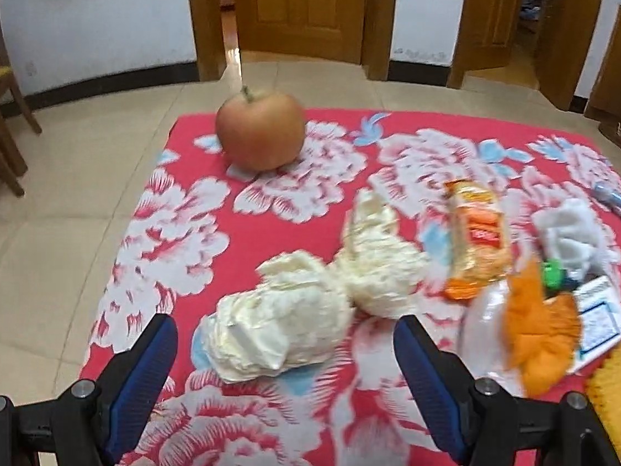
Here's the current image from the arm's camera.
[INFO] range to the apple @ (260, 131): 0.234 m
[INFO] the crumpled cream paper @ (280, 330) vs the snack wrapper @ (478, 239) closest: the crumpled cream paper
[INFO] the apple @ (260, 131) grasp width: 0.068 m
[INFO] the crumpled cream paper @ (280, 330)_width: 0.067 m
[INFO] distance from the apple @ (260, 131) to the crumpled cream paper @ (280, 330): 0.151 m
